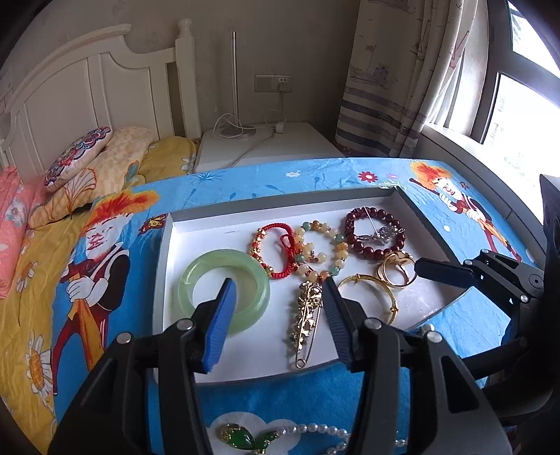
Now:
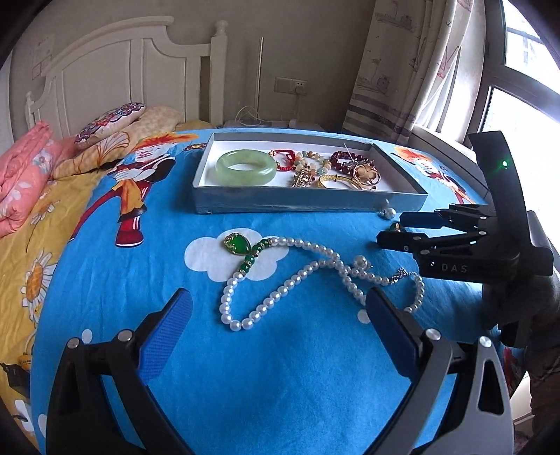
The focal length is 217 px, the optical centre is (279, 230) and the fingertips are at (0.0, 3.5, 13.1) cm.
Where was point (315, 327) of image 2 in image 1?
out of view
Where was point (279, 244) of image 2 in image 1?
[288, 434]
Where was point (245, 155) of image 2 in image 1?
[219, 259]
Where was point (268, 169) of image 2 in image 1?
[259, 299]
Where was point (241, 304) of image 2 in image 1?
out of view
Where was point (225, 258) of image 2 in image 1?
[227, 451]
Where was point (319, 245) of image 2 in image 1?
[338, 428]
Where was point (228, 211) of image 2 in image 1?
[213, 386]
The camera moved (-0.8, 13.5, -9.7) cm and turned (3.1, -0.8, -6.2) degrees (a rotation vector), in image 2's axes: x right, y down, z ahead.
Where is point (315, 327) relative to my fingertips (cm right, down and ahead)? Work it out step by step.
Match in image 1: out of view, so can't triangulate
Depth by eye ≈ 13.9 cm
Right of the camera ≈ 2.5 cm
Down from the camera ≈ 6.7 cm
Offset = (right, down, depth) - fingertips = (2.5, 6.7, 13.9) - (0.0, 3.5, 13.1) = (2.5, 3.2, 0.8) cm
Would the fingertips close on that exact spot? no
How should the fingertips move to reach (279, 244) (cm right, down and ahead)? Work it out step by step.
Match in image 1: (288, 434)
Lens distortion: too large to triangulate
Depth by eye ≈ 19.3 cm
Right of the camera = (x - centre x) · depth / focal length = (279 - 279) · 19.3 / 217 = 0.0 cm
Down from the camera = (y - centre y) · depth / focal length = (244 - 230) · 19.3 / 217 = 1.2 cm
Offset = (right, down, depth) - fingertips = (0.0, 1.2, 19.3) - (0.0, 3.5, 13.1) = (0.0, -2.3, 6.2) cm
Would the fingertips close on that exact spot? no
